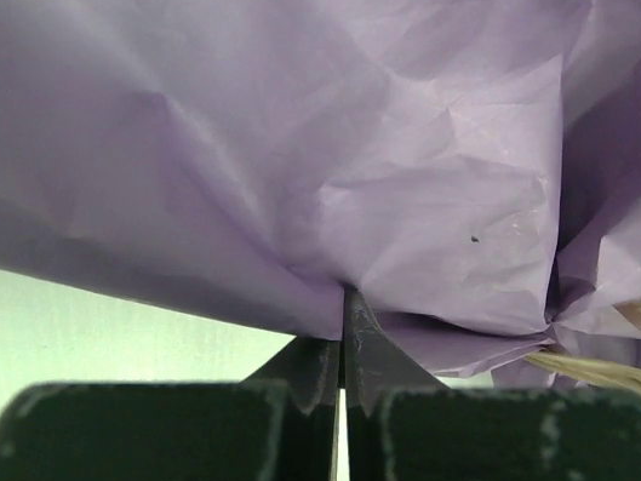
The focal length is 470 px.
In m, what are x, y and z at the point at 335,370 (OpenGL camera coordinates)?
(0.003, -0.025, -0.089)

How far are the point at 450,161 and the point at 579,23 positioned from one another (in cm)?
5.1

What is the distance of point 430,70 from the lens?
4.90 inches

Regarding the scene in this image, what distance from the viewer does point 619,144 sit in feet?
0.446

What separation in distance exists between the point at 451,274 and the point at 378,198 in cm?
3.5

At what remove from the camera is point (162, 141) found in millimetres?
121

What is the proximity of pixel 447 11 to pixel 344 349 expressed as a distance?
88 millimetres

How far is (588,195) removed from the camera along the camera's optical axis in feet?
0.479

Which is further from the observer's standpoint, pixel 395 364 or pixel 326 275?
pixel 326 275

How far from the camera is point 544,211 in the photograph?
13.4 cm

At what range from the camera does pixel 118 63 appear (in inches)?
4.46

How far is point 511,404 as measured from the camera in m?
0.032

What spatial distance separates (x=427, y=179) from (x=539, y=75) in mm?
42

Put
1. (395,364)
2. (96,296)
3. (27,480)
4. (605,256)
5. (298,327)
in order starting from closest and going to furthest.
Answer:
(27,480) → (395,364) → (298,327) → (605,256) → (96,296)

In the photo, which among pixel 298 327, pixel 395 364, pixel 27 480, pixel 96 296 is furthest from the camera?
pixel 96 296

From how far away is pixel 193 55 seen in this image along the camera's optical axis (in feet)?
0.378

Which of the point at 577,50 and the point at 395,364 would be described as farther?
the point at 577,50

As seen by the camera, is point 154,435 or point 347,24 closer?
point 154,435

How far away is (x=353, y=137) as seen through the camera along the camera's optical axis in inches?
5.03

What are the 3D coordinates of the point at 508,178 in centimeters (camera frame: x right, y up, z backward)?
(5.3, 1.7, -13.1)

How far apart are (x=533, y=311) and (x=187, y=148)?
11.8 cm

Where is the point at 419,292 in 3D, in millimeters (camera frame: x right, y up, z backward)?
(32, -17, -147)
